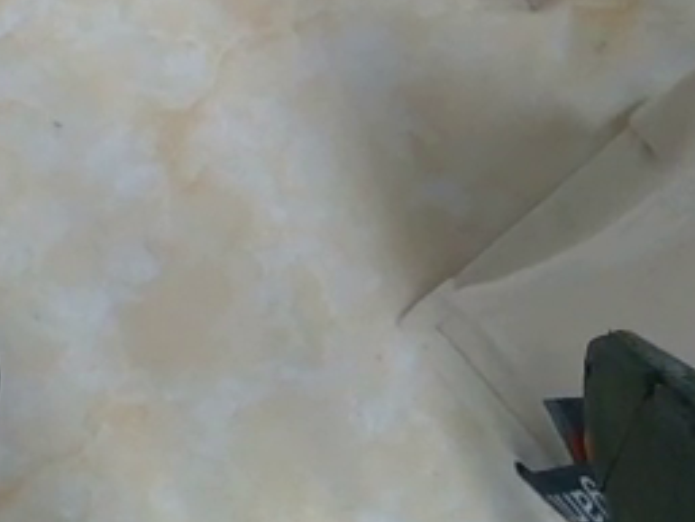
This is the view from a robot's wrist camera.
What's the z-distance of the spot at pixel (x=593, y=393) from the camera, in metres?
About 0.149 metres from the camera.
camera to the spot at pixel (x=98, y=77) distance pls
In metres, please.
The camera is 0.428 metres from the spot at pixel (x=98, y=77).
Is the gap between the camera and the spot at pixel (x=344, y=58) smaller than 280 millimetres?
no
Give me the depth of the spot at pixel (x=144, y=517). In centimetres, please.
Somewhere near 40.7 centimetres.
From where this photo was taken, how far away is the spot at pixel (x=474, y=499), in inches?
I'd say 16.7 inches.
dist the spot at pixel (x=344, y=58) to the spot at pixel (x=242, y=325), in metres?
Around 0.120 metres.
